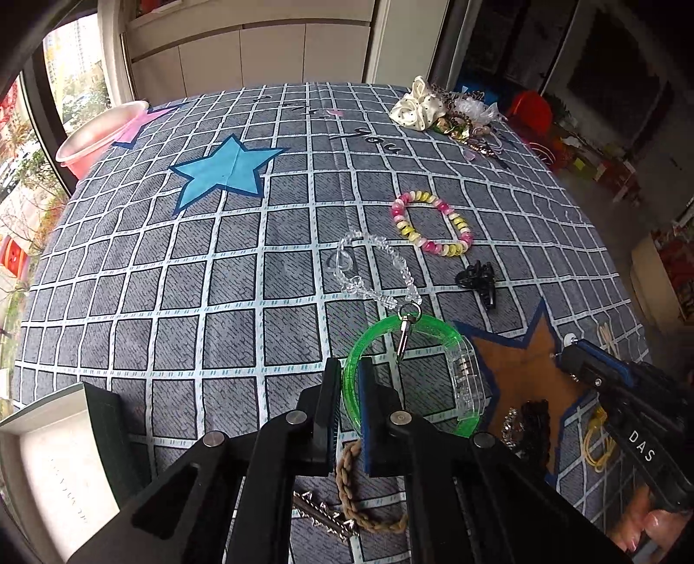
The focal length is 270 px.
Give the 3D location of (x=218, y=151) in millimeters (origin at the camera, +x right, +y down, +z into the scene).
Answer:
(-147, -162, 241)

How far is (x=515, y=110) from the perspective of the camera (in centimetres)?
106.2

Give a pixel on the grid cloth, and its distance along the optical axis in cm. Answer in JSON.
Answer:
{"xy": [217, 303], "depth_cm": 16.1}

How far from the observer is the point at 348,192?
0.22 meters

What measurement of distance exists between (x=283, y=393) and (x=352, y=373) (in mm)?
44

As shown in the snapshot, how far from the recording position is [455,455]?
2.54 inches

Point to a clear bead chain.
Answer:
(378, 264)

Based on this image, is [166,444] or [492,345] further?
[492,345]

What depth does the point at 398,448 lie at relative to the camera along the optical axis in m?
0.07

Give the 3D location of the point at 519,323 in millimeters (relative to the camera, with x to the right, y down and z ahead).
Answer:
(134, 21, 182)

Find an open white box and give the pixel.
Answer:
(52,469)

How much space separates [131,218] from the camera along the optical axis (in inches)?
7.31

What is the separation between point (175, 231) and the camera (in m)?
0.18

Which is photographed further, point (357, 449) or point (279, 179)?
point (279, 179)

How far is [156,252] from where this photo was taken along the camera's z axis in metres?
0.17

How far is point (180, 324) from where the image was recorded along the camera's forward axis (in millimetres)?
151

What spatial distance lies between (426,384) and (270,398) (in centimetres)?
9.3

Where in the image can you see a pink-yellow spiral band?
(430, 225)

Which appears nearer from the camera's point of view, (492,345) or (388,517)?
(388,517)

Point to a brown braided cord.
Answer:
[347, 486]

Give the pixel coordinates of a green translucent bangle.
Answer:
(420, 326)

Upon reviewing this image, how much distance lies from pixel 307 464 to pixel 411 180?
0.814 ft

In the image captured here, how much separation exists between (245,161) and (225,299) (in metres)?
0.16
